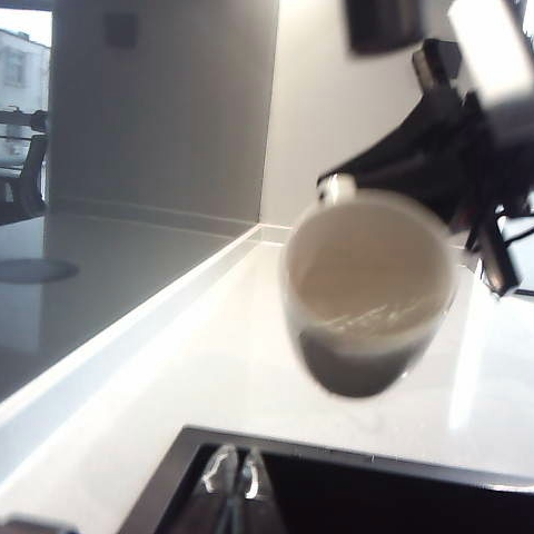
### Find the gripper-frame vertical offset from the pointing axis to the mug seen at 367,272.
2.0 inches down

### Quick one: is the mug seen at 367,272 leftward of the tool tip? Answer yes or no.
no

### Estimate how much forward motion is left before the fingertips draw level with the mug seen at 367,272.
roughly 6.6 inches

